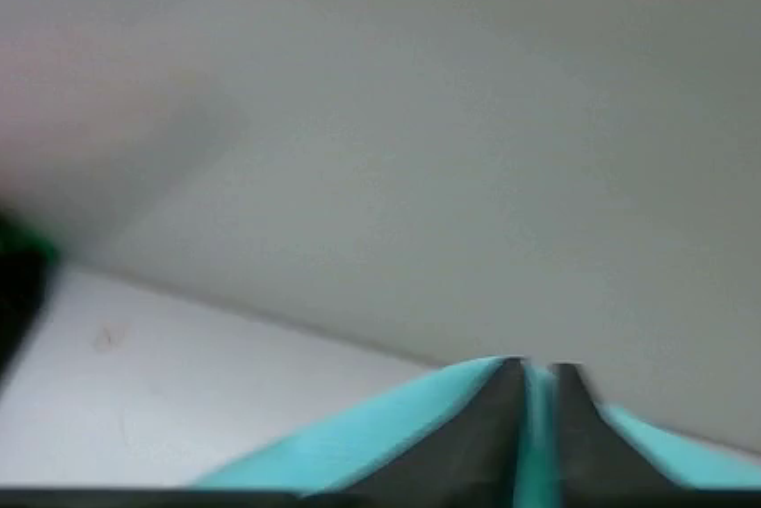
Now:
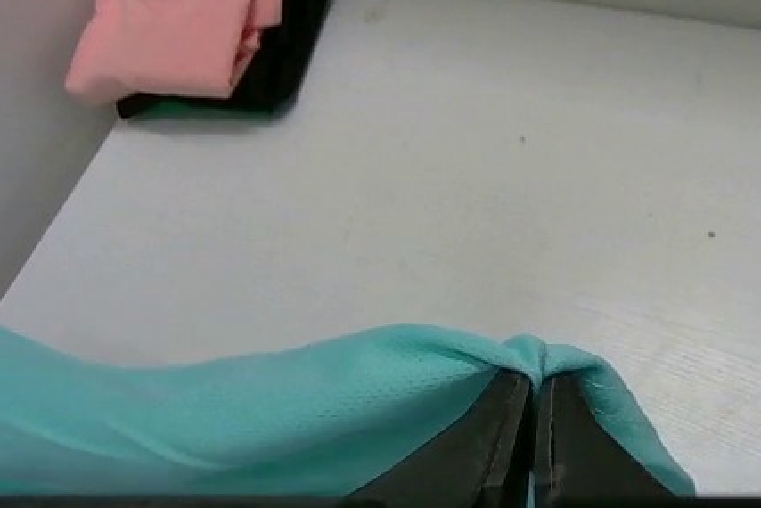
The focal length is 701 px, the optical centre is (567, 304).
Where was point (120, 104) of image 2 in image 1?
out of view
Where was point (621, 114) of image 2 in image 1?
out of view
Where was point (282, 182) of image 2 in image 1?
out of view
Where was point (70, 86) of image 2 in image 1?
out of view
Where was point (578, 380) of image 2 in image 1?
on the gripper
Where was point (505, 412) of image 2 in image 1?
on the gripper
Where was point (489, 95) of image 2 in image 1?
hidden
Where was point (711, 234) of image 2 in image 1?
out of view
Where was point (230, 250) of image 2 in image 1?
out of view
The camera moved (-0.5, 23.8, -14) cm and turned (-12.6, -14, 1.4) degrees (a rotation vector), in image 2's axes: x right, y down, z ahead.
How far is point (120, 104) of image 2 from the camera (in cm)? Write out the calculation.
In image 1: out of view, so can't triangulate
Depth by eye ≈ 78.2 cm
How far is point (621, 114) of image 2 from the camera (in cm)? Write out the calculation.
In image 1: out of view, so can't triangulate
Depth by eye ≈ 64.7 cm
